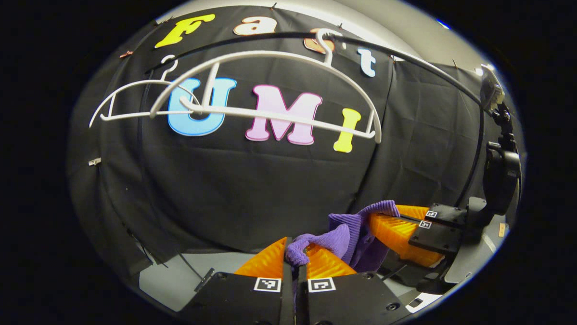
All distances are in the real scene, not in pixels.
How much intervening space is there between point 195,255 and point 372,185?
4.943 feet

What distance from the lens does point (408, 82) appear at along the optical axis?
30.58 inches

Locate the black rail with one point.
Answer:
[426, 63]

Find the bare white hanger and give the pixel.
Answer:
(276,90)

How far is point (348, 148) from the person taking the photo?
2.957 feet

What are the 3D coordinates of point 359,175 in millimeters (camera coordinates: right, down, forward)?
(506, 102, 1010)

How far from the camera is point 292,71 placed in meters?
0.673

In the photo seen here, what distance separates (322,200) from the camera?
0.938 metres

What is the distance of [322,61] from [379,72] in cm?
48.6

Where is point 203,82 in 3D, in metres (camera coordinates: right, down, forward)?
(-0.407, -0.430, 0.558)

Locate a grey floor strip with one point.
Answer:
(180, 283)

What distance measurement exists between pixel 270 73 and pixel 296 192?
2.422ft

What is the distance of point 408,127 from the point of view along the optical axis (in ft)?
2.778

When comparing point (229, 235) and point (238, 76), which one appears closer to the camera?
point (238, 76)

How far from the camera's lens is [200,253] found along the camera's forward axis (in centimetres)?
82.1

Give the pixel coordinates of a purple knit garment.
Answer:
[344,235]

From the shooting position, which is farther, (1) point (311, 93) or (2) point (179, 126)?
(1) point (311, 93)

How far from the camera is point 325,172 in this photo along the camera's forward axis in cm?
87.8

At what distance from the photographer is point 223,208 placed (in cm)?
75.0

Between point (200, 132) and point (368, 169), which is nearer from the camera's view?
point (200, 132)

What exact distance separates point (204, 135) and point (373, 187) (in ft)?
3.893
